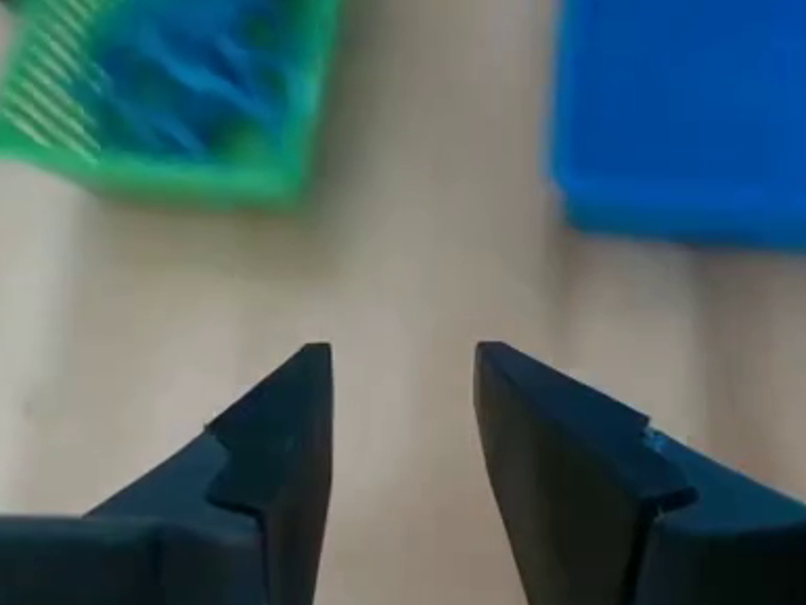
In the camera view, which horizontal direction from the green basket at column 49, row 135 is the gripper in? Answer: right
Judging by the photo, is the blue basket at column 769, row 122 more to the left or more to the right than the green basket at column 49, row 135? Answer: right
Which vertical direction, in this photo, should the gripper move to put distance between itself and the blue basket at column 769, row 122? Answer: down
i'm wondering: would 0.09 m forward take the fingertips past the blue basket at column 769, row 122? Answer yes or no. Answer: No.
